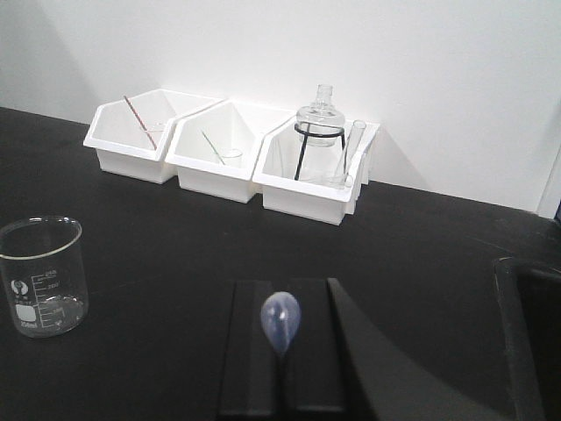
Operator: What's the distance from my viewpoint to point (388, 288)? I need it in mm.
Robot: 532 millimeters
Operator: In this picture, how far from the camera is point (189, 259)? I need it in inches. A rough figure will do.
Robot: 22 inches
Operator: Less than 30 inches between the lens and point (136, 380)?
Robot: yep
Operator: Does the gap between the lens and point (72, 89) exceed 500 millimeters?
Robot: yep
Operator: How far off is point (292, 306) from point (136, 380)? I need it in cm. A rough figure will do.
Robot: 34 centimeters
